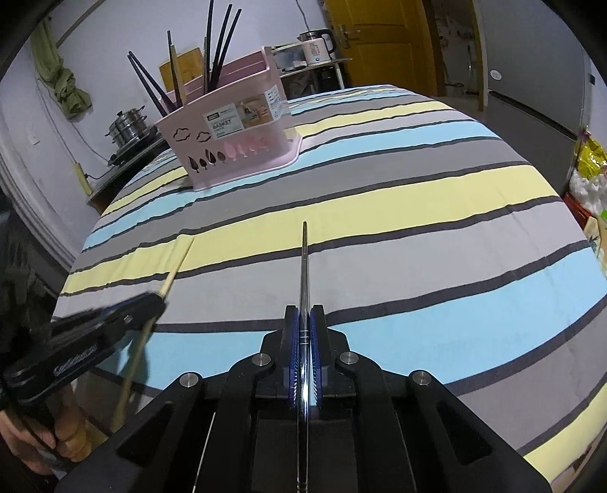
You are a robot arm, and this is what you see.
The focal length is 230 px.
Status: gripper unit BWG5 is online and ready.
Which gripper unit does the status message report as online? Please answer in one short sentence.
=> The status message reports that gripper unit BWG5 is online.
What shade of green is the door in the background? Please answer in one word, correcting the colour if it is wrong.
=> Brown
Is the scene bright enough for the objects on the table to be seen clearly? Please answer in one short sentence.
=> Yes, the scene is bright enough for the objects on the table to be seen clearly.
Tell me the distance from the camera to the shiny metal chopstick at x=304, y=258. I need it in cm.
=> 15.3 cm
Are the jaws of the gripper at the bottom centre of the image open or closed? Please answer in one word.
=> Closed
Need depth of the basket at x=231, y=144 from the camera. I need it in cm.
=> 22.8 cm
